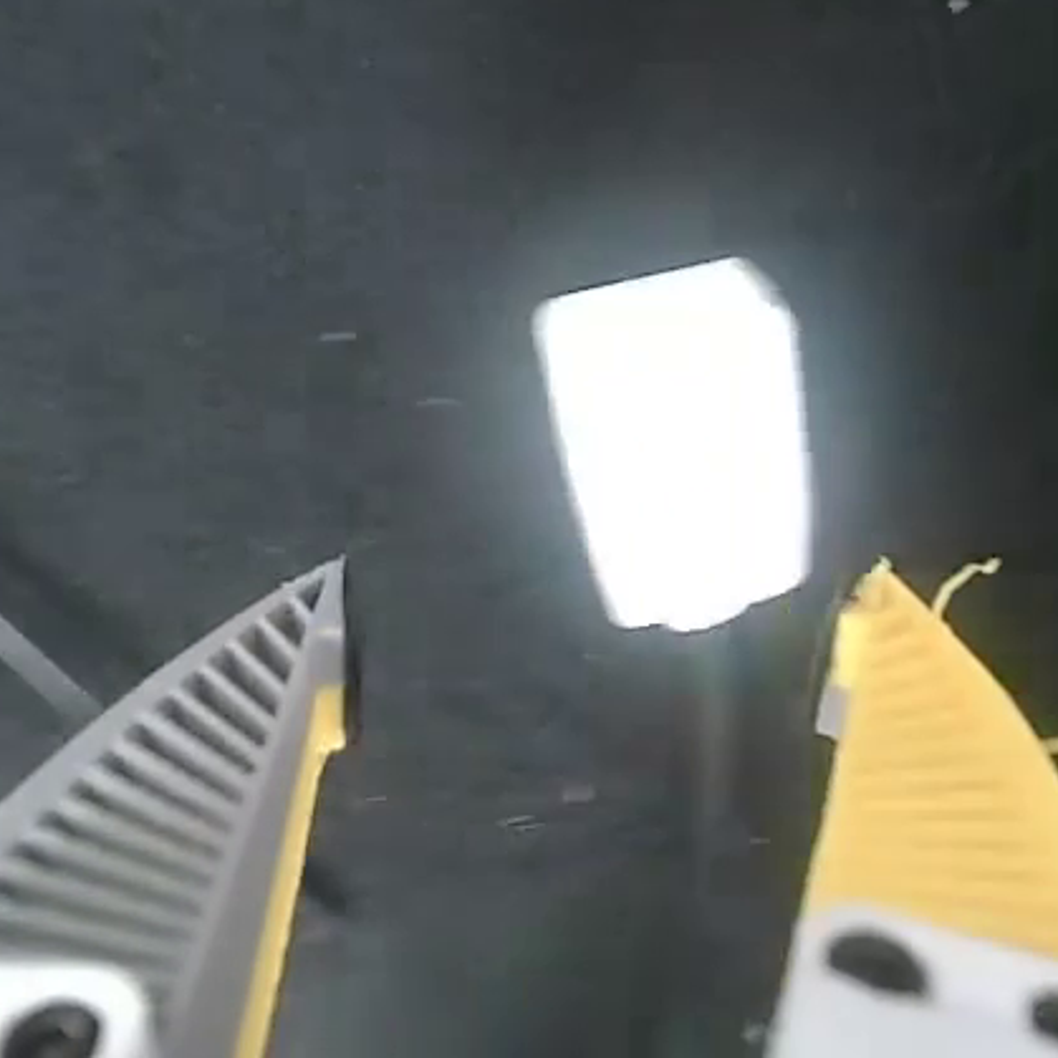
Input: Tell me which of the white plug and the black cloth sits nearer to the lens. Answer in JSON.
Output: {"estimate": "black cloth"}
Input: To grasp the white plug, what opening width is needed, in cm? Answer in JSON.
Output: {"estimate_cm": 4}
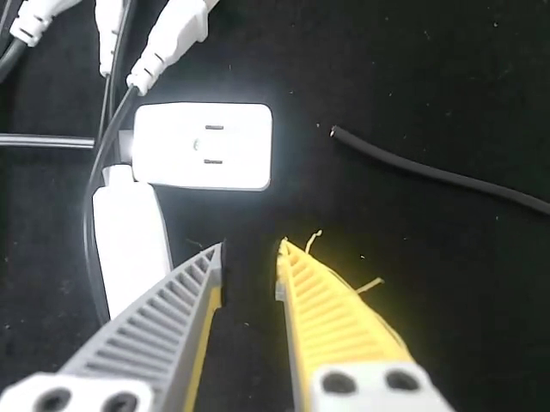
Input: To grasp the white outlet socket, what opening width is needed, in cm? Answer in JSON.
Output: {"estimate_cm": 3}
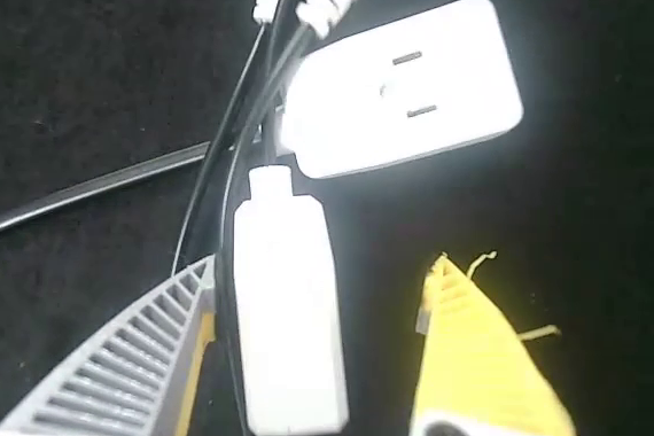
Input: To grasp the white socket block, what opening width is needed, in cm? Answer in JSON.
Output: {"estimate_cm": 3}
